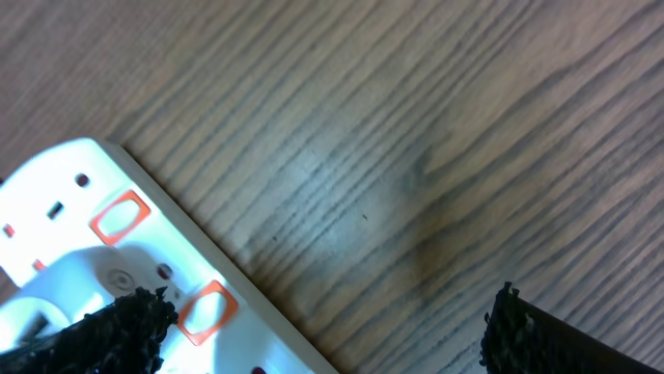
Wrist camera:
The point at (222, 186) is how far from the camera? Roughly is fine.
The range from the camera to the point at (222, 186) is 16 cm.
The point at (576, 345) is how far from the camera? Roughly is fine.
The range from the camera to the point at (576, 345) is 7 cm.
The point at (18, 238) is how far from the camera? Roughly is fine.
The range from the camera to the point at (18, 238) is 14 cm.
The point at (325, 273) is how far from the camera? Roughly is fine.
The range from the camera to the point at (325, 273) is 15 cm.
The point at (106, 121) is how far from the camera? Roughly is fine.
The range from the camera to the point at (106, 121) is 17 cm.
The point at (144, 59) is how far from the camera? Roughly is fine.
The range from the camera to the point at (144, 59) is 17 cm.
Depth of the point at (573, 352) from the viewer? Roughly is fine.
The camera is separated from the point at (573, 352) by 7 cm.
